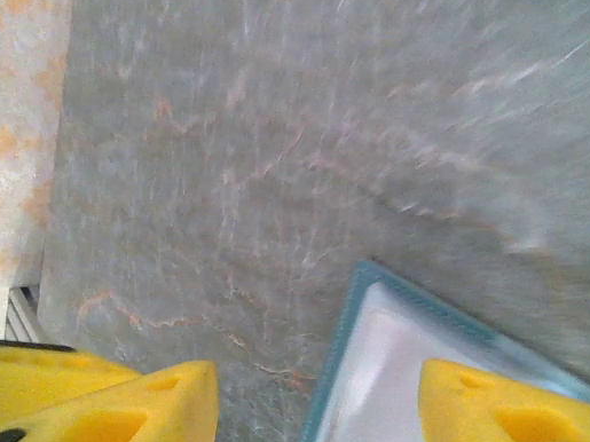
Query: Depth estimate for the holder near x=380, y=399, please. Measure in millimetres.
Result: Roughly 170mm
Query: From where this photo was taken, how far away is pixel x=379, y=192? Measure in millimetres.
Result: Roughly 171mm
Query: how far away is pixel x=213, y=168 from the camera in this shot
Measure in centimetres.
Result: Roughly 24.6cm
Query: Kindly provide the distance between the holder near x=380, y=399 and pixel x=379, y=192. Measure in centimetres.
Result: Roughly 7.9cm
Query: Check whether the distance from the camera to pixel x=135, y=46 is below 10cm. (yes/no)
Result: No
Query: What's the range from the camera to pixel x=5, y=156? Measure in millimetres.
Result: Roughly 478mm
